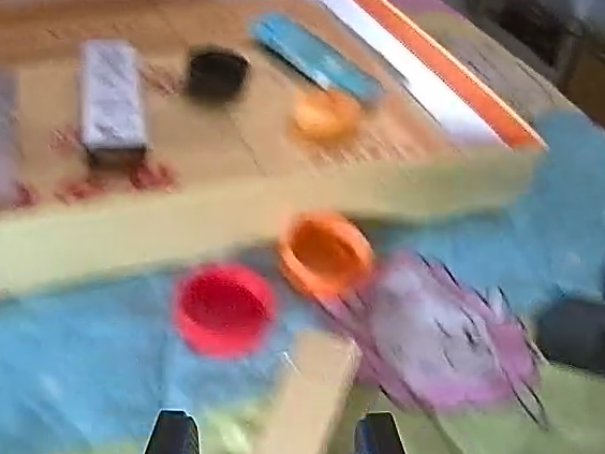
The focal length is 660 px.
[request] How far should the jaws open to grab the red cap at (224, 306)?
[reply] Approximately 3.2 cm.
[request] Based on this photo, what's the distance between the orange cup-shaped cap at (325, 253) and the red cap at (224, 306)?
[reply] Approximately 4.5 cm.
